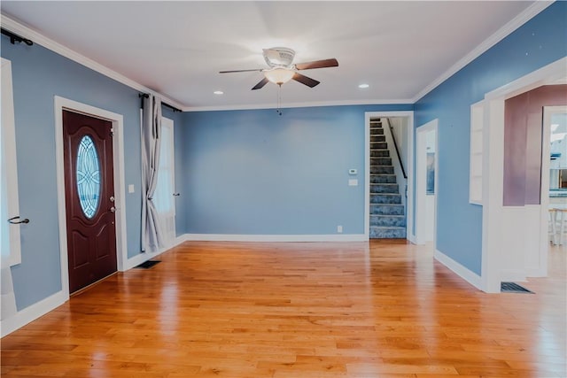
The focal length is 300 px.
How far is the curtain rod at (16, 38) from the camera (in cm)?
266.4
